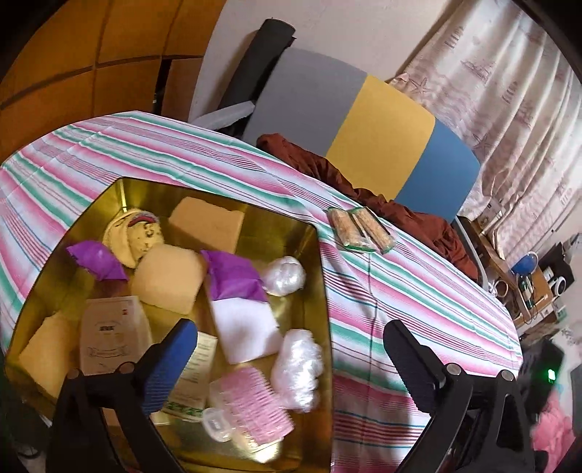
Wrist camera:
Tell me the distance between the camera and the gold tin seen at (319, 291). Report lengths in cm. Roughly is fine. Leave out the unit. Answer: 22
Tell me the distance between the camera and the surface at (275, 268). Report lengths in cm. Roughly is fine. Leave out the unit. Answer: 23
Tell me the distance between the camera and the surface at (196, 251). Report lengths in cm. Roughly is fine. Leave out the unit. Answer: 22
